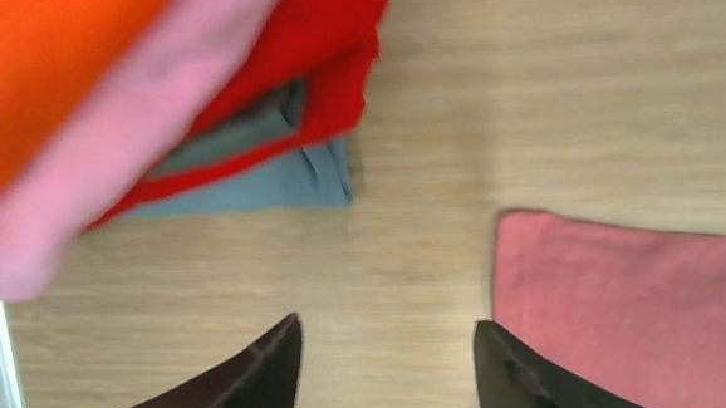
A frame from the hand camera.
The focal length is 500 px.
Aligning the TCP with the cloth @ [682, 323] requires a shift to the right.
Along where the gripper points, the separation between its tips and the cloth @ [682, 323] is 6.8 centimetres.
